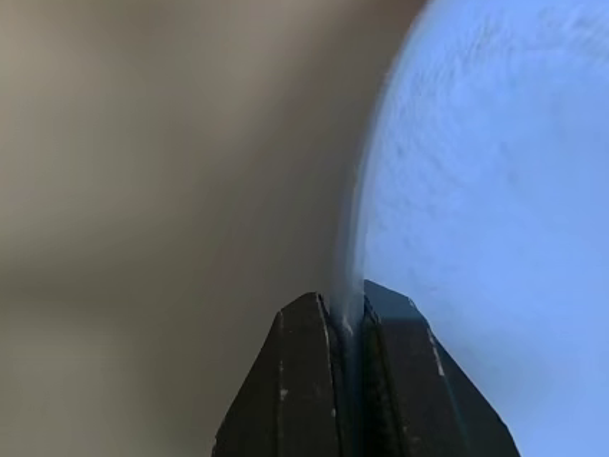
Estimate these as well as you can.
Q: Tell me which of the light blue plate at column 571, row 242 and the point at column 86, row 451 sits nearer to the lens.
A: point at column 86, row 451
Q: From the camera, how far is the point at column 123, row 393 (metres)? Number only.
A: 0.100
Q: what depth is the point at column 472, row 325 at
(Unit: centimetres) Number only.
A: 12.0
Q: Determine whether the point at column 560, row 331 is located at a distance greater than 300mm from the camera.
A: nope
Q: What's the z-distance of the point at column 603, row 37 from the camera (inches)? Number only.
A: 6.2
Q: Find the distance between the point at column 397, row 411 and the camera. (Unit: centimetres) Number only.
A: 6.5
